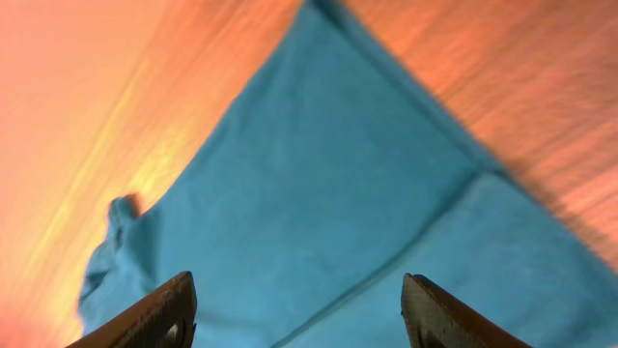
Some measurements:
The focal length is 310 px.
what's the forward distance to the blue fabric seen at (x=340, y=192) from the fingertips along the gripper's pointing direction
8 inches from the fingertips.
